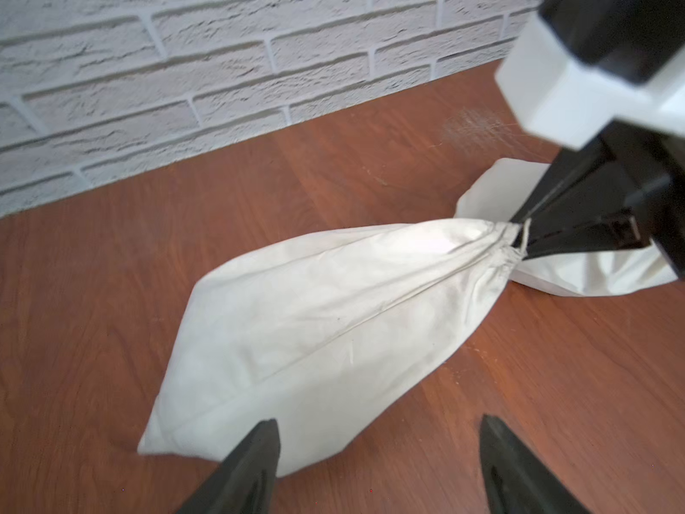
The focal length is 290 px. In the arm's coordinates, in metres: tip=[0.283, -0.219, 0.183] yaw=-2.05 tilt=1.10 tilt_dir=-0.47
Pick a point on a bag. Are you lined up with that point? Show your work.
Bag: pixel (591, 273)
Where the gripper would land if it went straight down: (385, 465)
Error right in the picture: about 0.179 m
Error up in the picture: about 0.124 m
Picture right, in the arm's axes = (cos(yaw), sin(yaw)) = (cos(-2.05), sin(-2.05)) = (-0.461, -0.887)
Picture up, in the arm's axes = (-sin(yaw), cos(yaw)) = (0.887, -0.461)
Move = error right * picture right + error up * picture up = 0.179 * (-0.461, -0.887) + 0.124 * (0.887, -0.461) = (0.027, -0.216) m
Goal = tip + move = (0.283, -0.219) + (0.027, -0.216) = (0.310, -0.435) m
Length of the move = sqrt(0.027^2 + (-0.216)^2) = 0.218 m
Lined up (within 0.02 m)? 0.218 >= 0.02, so no
